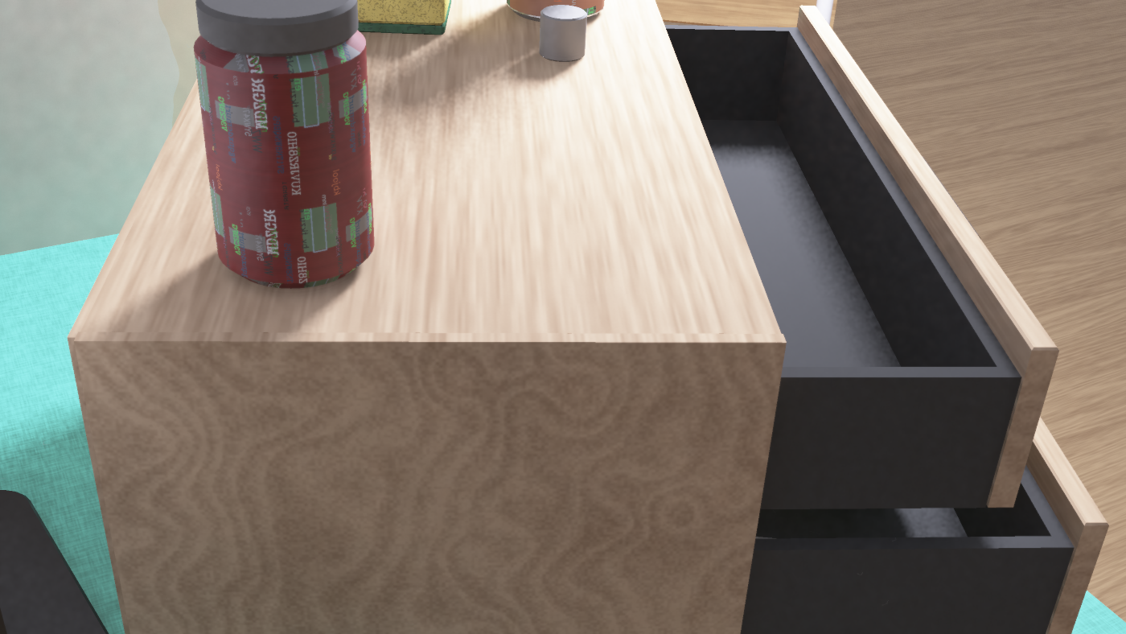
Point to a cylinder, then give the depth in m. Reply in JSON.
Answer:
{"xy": [562, 33], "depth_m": 0.767}

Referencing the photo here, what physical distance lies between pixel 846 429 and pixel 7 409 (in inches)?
26.31

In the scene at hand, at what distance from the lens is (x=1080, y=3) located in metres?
4.282

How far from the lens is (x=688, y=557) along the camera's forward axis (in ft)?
1.883

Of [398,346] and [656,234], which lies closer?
[398,346]

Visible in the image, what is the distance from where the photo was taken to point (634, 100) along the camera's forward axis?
72.9 centimetres

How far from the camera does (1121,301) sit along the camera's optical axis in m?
2.583

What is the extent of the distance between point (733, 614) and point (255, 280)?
0.874ft

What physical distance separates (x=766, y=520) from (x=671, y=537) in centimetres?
16.3

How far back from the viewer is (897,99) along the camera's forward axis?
3475mm

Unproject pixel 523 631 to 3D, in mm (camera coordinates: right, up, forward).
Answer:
(-18, -147, 592)

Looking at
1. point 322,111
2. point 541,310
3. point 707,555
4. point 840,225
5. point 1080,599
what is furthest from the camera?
point 840,225

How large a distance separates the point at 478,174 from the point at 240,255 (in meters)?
0.151

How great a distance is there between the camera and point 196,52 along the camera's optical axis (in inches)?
19.48

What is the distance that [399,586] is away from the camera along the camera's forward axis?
22.56 inches

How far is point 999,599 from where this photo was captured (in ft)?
2.022

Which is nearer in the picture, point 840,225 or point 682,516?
point 682,516

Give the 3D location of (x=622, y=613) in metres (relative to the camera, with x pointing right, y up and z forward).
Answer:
(0.027, -0.137, 0.590)
